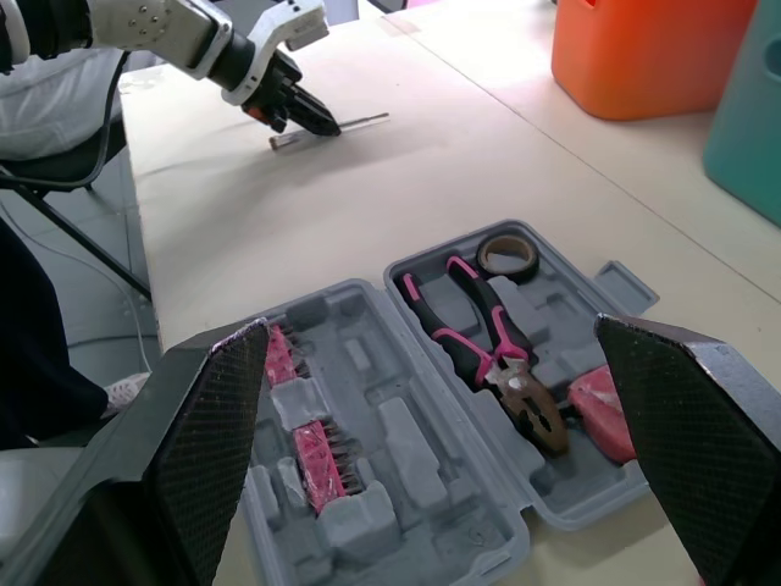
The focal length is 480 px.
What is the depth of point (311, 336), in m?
0.317
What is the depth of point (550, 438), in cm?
24.6
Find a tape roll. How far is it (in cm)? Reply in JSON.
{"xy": [505, 255], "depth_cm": 34.9}
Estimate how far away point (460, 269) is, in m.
0.332
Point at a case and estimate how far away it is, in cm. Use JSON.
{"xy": [448, 473], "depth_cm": 24.7}
